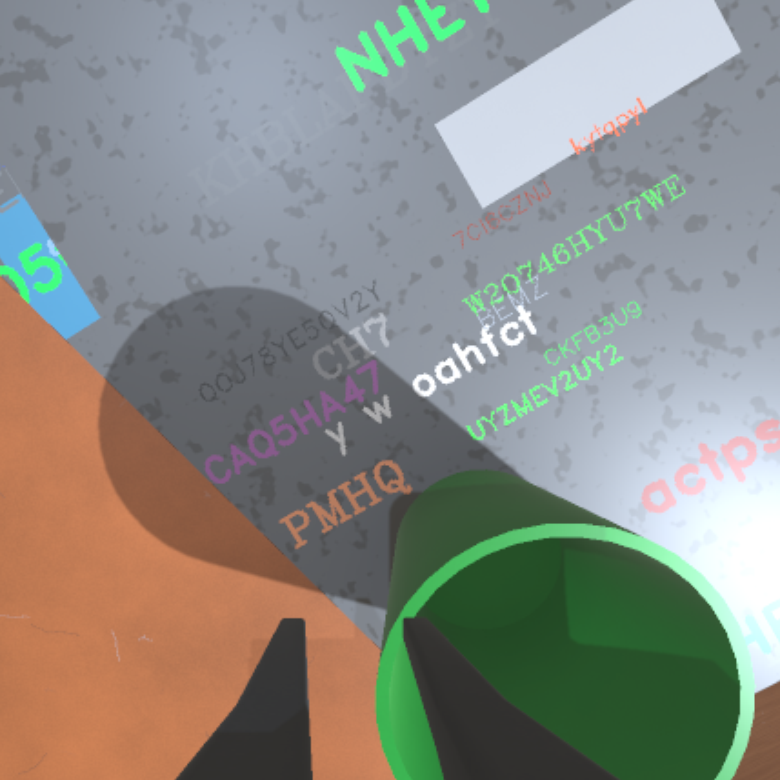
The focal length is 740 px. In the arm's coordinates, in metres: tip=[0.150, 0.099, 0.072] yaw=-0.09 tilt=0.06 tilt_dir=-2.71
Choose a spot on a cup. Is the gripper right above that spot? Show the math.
Cup: pixel (566, 635)
Spot straight below the gripper: (341, 455)
Error right in the image: about 0.068 m
Error up in the image: about -0.050 m
Image right, in the arm's axes = (cos(yaw), sin(yaw)) = (cos(-0.09), sin(-0.09)) = (0.996, -0.090)
Image up, in the arm's axes = (-sin(yaw), cos(yaw)) = (0.090, 0.996)
Move = error right * image right + error up * image up = 0.068 * (0.996, -0.090) + (-0.050) * (0.090, 0.996) = (0.063, -0.056) m
Target = tip + move = (0.150, 0.099) + (0.063, -0.056) = (0.213, 0.043) m
Length of the move = sqrt(0.063^2 + (-0.056)^2) = 0.084 m
Lined up (within 0.02 m)? 0.084 >= 0.02, so no
